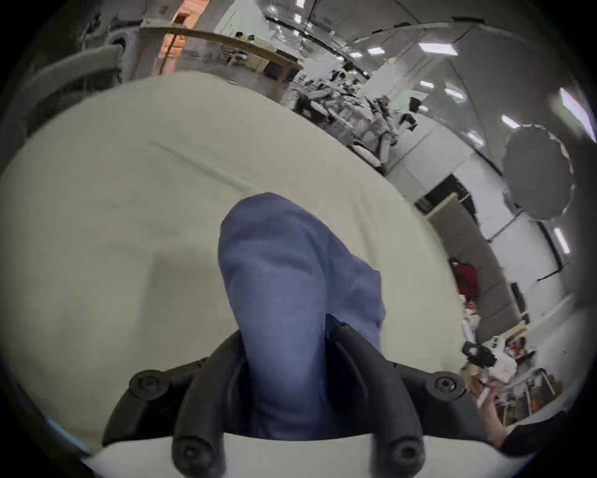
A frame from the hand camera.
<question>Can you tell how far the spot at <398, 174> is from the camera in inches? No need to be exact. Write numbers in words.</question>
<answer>one hundred sixteen inches</answer>
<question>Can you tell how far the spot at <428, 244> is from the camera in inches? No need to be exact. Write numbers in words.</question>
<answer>thirty inches</answer>
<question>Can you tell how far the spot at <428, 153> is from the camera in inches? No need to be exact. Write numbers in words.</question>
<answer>ninety-four inches</answer>
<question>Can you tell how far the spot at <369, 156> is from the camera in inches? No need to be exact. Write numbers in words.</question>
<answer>eighty-eight inches</answer>
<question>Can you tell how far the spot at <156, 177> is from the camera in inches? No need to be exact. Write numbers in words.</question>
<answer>seven inches</answer>
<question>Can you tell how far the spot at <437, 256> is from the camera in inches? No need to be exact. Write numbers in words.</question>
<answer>thirty inches</answer>
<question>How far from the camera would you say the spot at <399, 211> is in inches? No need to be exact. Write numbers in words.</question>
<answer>twenty-eight inches</answer>
